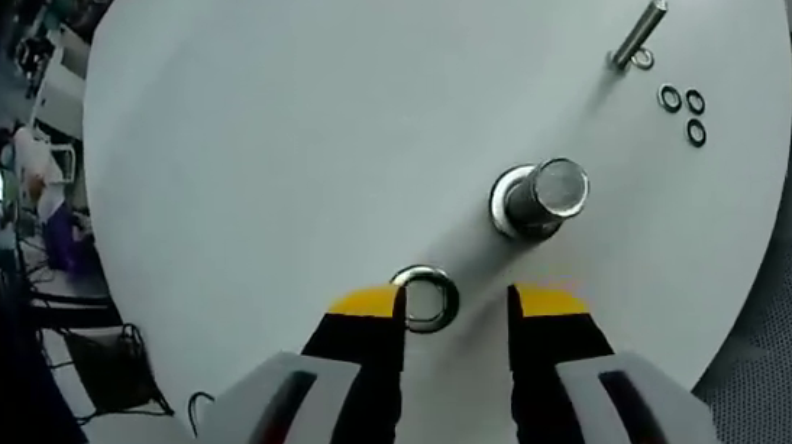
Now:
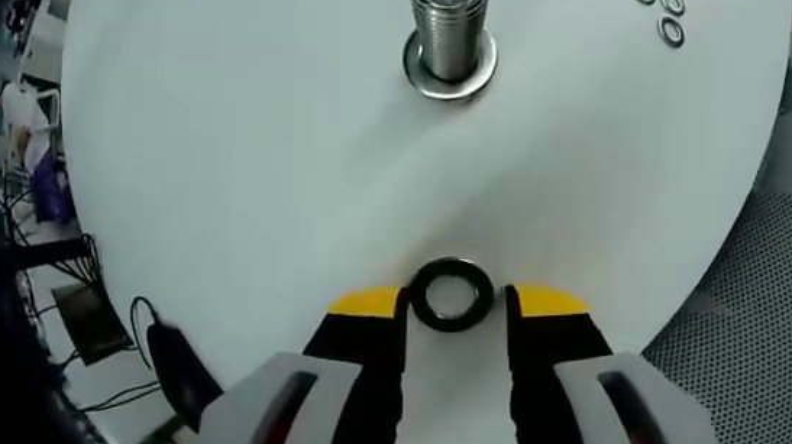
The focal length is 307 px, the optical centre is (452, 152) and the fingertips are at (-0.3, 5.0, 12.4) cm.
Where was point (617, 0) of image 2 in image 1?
[649, 112]
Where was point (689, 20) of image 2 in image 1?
[708, 115]
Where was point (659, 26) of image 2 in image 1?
[685, 130]
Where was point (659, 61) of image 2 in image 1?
[685, 162]
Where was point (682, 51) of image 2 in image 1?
[705, 149]
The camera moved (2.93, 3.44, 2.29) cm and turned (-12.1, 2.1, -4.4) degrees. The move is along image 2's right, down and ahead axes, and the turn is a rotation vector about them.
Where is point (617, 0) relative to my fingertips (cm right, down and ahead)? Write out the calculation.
In image 1: (649, 112)
Lens distortion: too large to triangulate
Depth ~ 13.1 cm
Right of the camera ~ 8.8 cm
Down from the camera ~ -8.1 cm
From the fingertips = (right, down, depth) - fingertips = (8.8, -8.1, 13.1) - (-0.3, 5.0, 12.4) = (9.1, -13.1, 0.7) cm
Between the fingers? no
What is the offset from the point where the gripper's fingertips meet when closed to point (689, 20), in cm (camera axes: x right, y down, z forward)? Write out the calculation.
In image 1: (708, 115)
Lens distortion: too large to triangulate
Depth ~ 13.2 cm
Right of the camera ~ 14.5 cm
Down from the camera ~ -8.0 cm
From the fingertips = (right, down, depth) - fingertips = (14.5, -8.0, 13.2) - (-0.3, 5.0, 12.4) = (14.8, -13.0, 0.8) cm
Between the fingers? no
